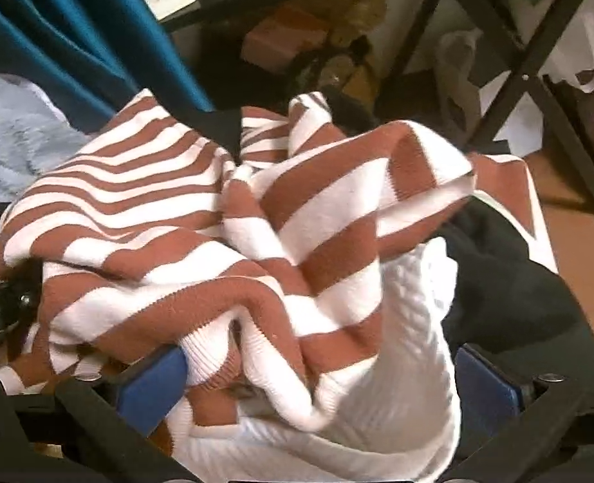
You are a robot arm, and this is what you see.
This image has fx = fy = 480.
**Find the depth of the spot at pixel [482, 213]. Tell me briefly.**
Looks like 11.2 in.

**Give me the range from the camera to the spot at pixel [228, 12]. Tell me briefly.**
Around 18.9 in.

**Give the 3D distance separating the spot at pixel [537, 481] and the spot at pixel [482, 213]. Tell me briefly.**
approx 9.9 in

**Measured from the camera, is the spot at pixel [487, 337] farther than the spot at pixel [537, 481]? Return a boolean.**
True

